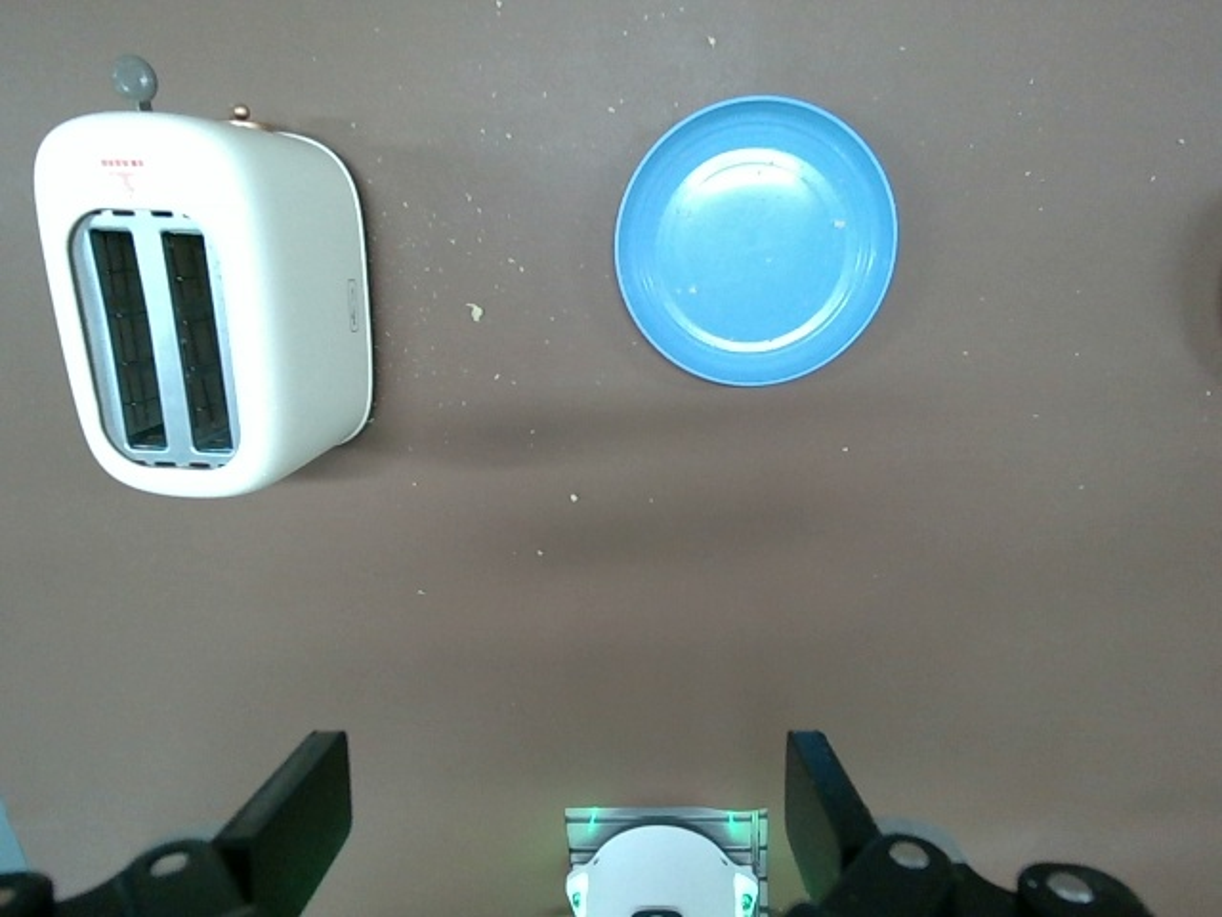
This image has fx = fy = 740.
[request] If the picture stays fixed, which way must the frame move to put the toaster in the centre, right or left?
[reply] left
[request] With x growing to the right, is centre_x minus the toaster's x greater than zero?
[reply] yes
